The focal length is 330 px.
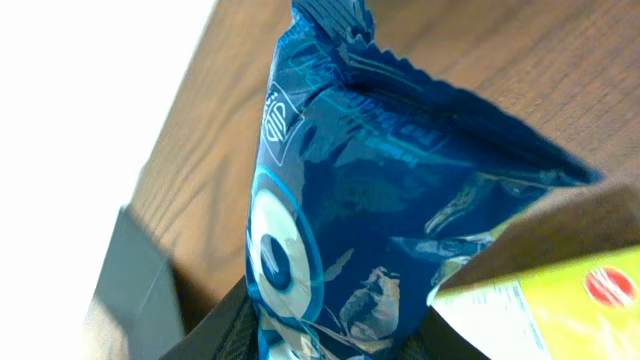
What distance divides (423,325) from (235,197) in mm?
201

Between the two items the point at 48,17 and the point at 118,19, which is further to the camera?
the point at 48,17

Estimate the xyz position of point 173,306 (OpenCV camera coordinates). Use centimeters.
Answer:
(-13.5, 12.1, 30.4)

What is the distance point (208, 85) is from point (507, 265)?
212 millimetres

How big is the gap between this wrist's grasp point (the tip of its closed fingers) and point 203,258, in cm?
22.5

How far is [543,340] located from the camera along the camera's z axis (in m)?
0.131

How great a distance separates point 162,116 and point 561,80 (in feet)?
0.843

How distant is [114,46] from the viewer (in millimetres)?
257

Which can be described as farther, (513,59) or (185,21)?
(185,21)

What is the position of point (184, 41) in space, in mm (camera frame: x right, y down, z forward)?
(-91, -95, 222)

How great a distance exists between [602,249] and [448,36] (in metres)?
0.116

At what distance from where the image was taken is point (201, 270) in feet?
0.977

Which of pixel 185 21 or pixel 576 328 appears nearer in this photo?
pixel 576 328

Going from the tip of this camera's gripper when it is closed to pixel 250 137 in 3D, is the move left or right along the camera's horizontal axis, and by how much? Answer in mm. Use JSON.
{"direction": "left", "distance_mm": 45}

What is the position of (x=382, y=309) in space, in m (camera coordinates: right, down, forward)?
(0.013, 0.026, 0.064)

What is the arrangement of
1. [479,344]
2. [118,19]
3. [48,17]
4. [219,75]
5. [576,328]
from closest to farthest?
[576,328] → [479,344] → [219,75] → [118,19] → [48,17]

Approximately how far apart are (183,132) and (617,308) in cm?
26.6

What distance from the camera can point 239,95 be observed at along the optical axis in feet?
0.699

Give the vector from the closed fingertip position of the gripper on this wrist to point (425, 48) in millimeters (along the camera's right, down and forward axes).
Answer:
(51, -96, 56)

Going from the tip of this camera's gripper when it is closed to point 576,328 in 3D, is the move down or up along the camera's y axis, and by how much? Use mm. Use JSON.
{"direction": "down", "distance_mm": 24}

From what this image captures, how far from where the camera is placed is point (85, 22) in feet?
0.855

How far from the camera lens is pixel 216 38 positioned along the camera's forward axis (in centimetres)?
20.8

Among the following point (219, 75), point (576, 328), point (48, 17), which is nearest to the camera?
point (576, 328)

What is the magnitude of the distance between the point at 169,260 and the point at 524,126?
31.5 centimetres

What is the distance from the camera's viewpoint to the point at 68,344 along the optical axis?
572 millimetres

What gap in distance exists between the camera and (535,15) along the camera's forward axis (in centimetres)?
12.8

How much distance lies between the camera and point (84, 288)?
1.488 feet
